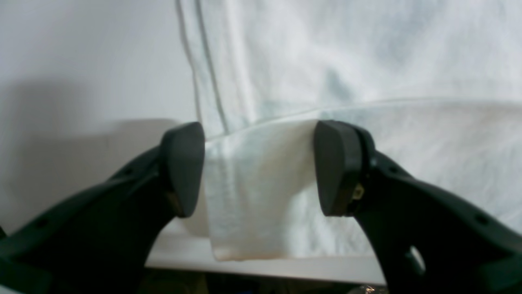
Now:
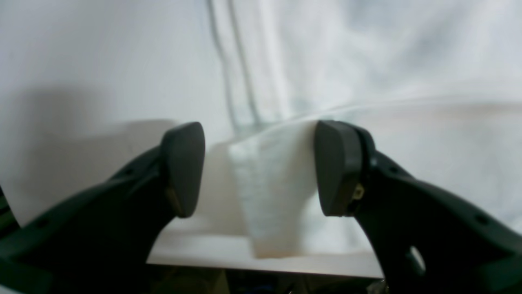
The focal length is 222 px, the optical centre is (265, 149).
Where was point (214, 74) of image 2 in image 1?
[183, 78]
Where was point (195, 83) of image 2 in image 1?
[165, 86]
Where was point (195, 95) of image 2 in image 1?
[164, 98]
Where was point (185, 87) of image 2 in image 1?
[155, 89]
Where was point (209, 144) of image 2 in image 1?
hidden
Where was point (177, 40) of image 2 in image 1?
[147, 44]
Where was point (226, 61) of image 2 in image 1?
[195, 66]
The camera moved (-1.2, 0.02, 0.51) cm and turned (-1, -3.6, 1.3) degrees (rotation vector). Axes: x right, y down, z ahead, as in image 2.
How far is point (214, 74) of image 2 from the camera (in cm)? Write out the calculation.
In image 1: (183, 78)
Lens distortion: small
Without the rotation = (183, 78) rotated by (1, 3.6, -1.3) degrees = (197, 77)
Parallax in x = 197 − 214 = -17 px
Pixels from centre = 197 − 265 = -68 px
Depth = (focal length × move right − pixels from centre × move ahead) / parallax = (222 × (-1.2) − (-68) × 0.51) / (-17) = (-266.4 − (-34.68)) / (-17) = -231.72 / (-17) = 13.6 cm
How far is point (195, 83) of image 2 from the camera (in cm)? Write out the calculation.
In image 1: (165, 86)
Lens distortion: small
Without the rotation = (165, 86) rotated by (1, 3.6, -1.3) degrees = (179, 86)
Parallax in x = 179 − 195 = -16 px
Pixels from centre = 179 − 265 = -86 px
Depth = (focal length × move right − pixels from centre × move ahead) / parallax = (222 × (-1.2) − (-86) × 0.51) / (-16) = (-266.4 − (-43.86)) / (-16) = -222.54 / (-16) = 13.9 cm
